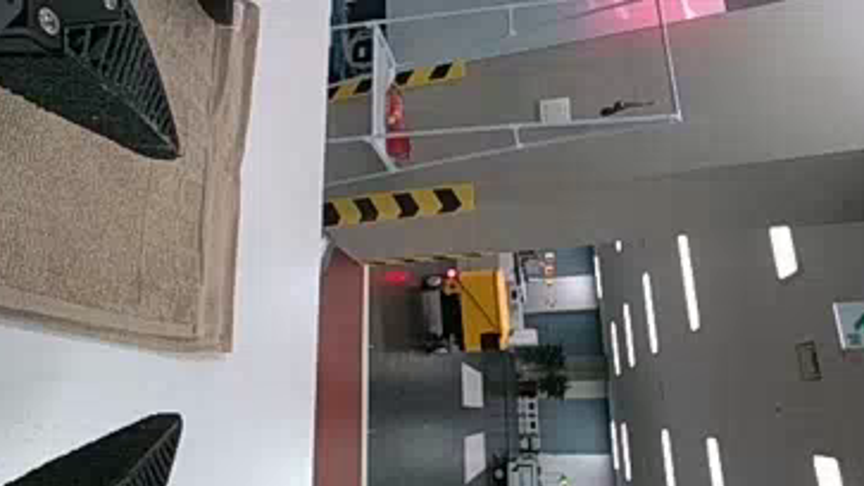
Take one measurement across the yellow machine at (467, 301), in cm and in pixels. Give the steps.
Physical size ≈ 70.6 cm
Edges: (467, 272), (467, 351)
Size in the image = 351 − 272 = 79 px
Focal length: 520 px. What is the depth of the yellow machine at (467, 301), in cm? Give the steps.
Depth = focal length × physical size / size in the image = 520 × 70.6 / 79 = 464.7 cm
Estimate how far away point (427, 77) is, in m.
2.40
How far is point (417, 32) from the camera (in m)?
2.40
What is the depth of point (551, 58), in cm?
223.7
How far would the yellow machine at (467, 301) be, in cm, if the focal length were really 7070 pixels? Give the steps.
Depth = focal length × physical size / size in the image = 7070 × 70.6 / 79 = 6318.3 cm
